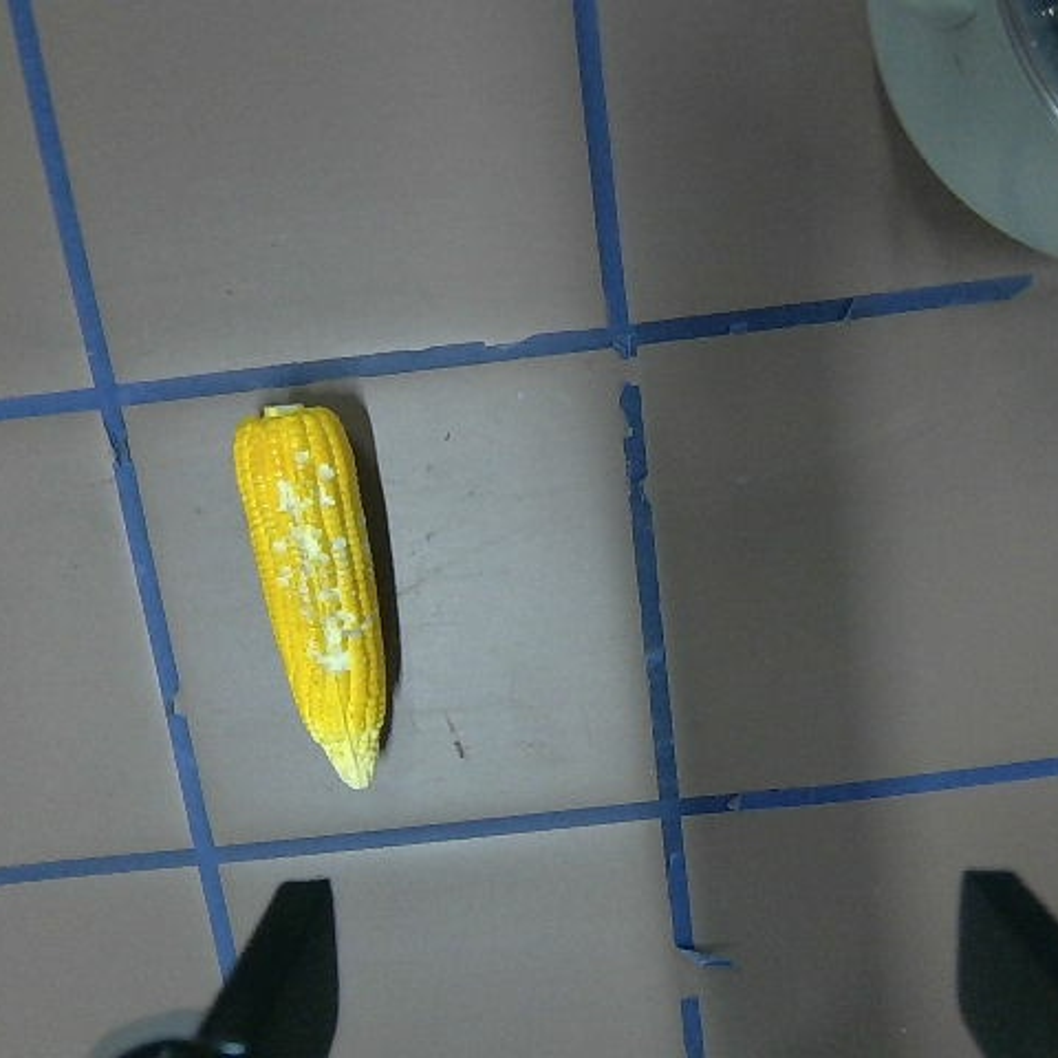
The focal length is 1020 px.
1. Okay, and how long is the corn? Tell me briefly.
Measured along its longest side, the corn is about 7.2 in.
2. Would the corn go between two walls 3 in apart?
yes
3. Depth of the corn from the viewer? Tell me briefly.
Along the camera's viewing axis, the corn is 17.0 in out.
